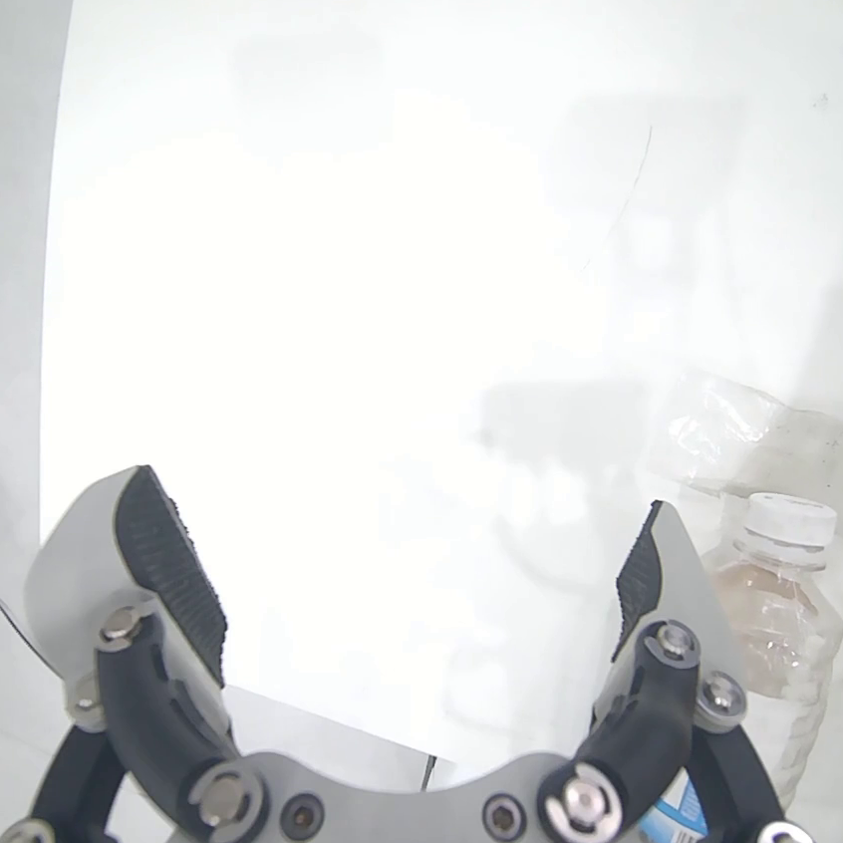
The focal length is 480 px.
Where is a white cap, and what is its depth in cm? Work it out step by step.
Location: (787, 519)
Endpoints: (747, 509), (834, 530)
Size in pixels = sqrt((834 - 747)^2 + (530 - 509)^2) = 89 px
Actual size ≈ 3.0 cm
Depth = focal length * actual size / size in pixels = 480 * 3.0 / 89 = 16.2 cm
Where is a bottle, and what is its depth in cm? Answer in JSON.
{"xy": [787, 629], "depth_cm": 16.8}
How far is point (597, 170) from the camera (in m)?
0.190
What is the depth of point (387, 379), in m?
0.228
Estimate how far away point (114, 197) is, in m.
0.232
